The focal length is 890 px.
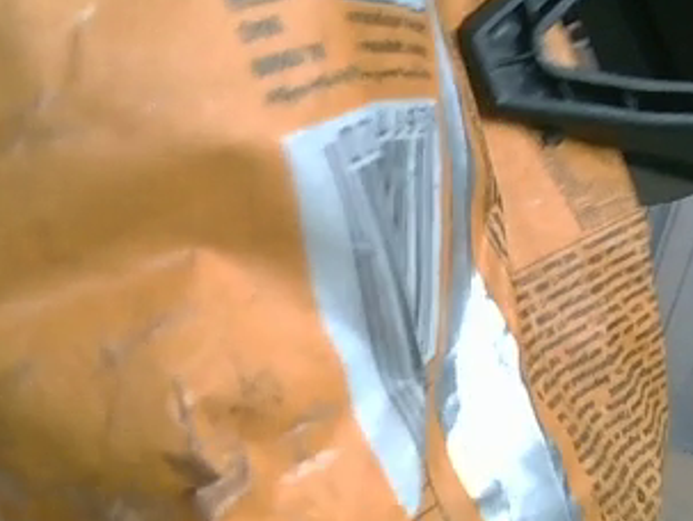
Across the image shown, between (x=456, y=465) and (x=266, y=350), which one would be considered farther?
(x=456, y=465)

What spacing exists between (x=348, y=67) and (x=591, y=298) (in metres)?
0.079

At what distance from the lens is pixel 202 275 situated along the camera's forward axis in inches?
2.56

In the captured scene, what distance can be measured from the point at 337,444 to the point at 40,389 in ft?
0.074

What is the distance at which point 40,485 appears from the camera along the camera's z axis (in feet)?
0.206

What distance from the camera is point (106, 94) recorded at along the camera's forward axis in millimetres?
63

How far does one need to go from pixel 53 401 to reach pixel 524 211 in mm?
93

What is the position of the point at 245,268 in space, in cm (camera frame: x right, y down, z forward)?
(-0.8, 0.1, 6.7)

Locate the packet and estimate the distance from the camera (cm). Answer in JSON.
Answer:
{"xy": [97, 154], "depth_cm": 6.3}

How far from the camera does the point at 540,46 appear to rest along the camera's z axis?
14.9cm

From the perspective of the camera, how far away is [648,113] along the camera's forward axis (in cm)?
15.7

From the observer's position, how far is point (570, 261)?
0.461ft

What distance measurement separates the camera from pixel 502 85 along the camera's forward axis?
0.143 meters

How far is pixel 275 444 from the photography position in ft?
0.213

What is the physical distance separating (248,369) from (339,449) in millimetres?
11

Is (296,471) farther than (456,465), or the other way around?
(456,465)

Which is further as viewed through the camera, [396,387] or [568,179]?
[568,179]

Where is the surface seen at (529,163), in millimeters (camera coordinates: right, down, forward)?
(29, -16, 144)
